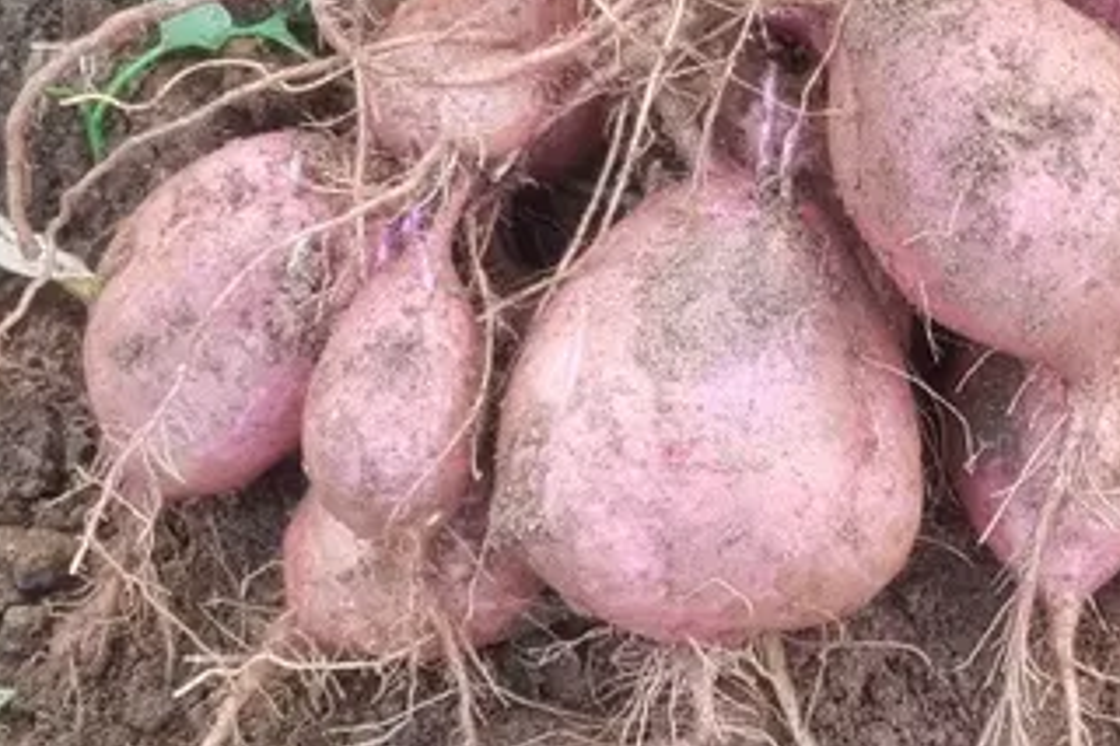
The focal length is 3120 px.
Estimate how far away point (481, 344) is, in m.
0.820
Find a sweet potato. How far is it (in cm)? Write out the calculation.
Pixel: (712, 422)
Edges: (694, 639), (729, 169)
Size in the image = √((729 - 694)² + (639 - 169)²) = 471 px
Actual size ≈ 11.7 cm
Depth = focal length · actual size / size in the image = 3120 · 11.7 / 471 = 77.5 cm
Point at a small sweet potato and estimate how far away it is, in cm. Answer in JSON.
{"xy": [1002, 159], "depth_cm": 77.1}
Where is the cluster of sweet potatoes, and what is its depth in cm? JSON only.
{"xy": [943, 250], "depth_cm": 78.0}
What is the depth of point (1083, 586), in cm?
82.8
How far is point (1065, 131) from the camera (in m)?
0.774
